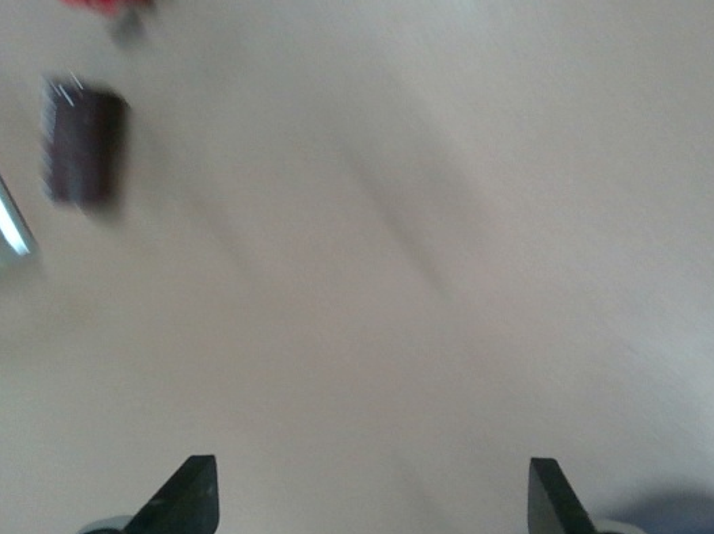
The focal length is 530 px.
- distance camera to the dark cylindrical capacitor: 26.5 centimeters
- the dark cylindrical capacitor maximum length: 6.3 centimeters
